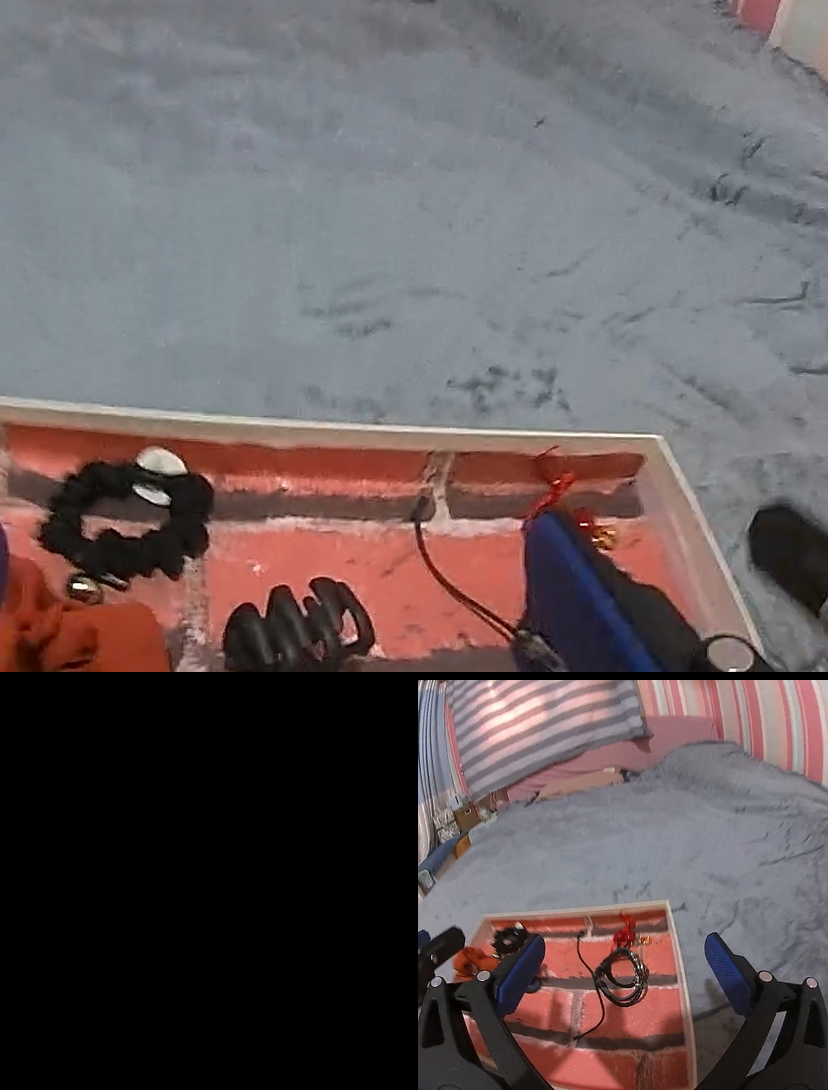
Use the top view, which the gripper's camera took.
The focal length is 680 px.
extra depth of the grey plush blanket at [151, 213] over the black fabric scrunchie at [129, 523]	7 inches
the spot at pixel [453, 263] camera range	19 inches
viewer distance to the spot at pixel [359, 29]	39 inches
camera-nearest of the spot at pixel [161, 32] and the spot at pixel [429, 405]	The spot at pixel [429, 405]
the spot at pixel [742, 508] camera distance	15 inches
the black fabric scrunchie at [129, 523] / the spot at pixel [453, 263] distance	12 inches
